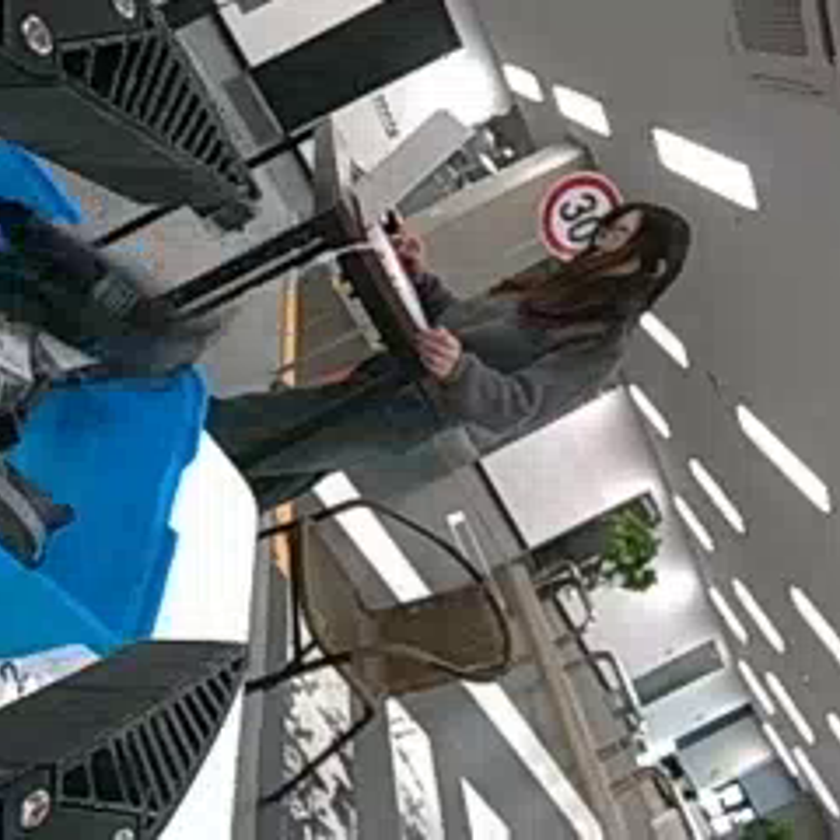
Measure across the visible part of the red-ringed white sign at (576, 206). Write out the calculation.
True size ≈ 45.2 cm
Endpoints: (547, 244), (601, 175)
Size in the image = √((601 − 547)² + (244 − 175)²) = 88 px
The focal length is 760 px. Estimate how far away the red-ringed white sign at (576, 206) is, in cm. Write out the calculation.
Distance from the camera = focal length × true size / size in the image = 760 × 45.2 / 88 = 390.4 cm
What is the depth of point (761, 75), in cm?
349.8
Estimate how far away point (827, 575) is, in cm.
568.8
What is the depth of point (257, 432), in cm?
148.1
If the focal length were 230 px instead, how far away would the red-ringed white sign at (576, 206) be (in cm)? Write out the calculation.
Distance from the camera = focal length × true size / size in the image = 230 × 45.2 / 88 = 118.1 cm
